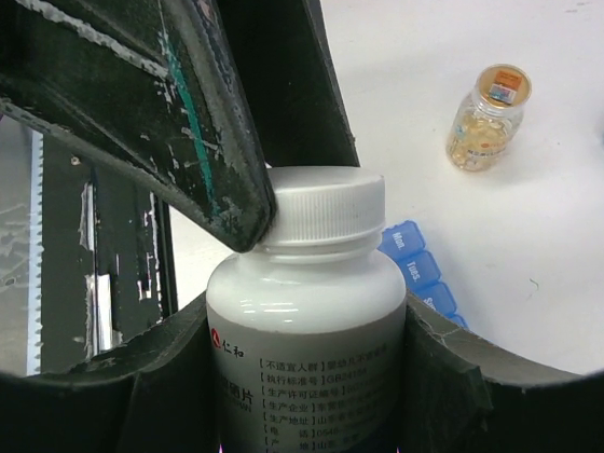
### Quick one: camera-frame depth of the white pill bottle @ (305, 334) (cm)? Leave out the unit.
8.6

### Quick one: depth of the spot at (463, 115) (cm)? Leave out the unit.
34.1

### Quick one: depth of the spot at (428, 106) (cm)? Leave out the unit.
41.4

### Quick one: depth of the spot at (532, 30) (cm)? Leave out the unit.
42.8

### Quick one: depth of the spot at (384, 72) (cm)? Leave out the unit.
43.3

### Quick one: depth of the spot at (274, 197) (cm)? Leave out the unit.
8.5

